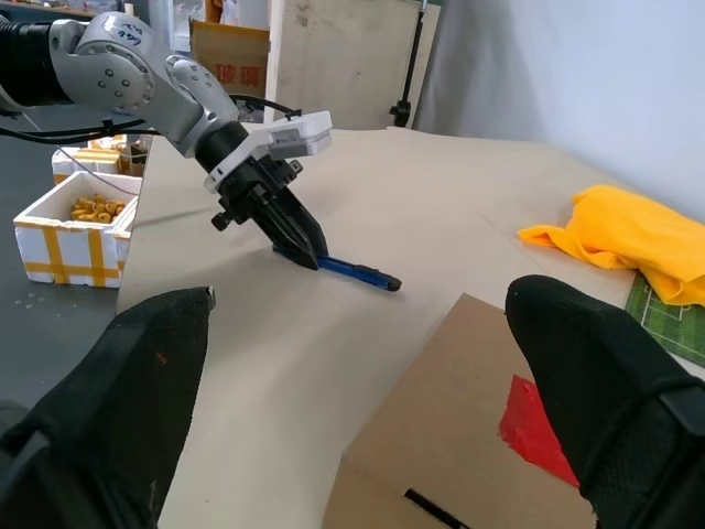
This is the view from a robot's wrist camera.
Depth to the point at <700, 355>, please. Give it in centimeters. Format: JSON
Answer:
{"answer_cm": 37.3}
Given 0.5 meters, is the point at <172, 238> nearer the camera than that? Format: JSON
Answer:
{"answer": true}
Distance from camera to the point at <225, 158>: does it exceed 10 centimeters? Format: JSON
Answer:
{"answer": true}
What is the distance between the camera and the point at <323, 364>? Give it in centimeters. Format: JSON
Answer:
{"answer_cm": 28.9}
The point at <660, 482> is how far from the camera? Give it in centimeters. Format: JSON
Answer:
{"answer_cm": 6.0}
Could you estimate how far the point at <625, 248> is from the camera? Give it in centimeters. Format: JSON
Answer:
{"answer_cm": 46.0}
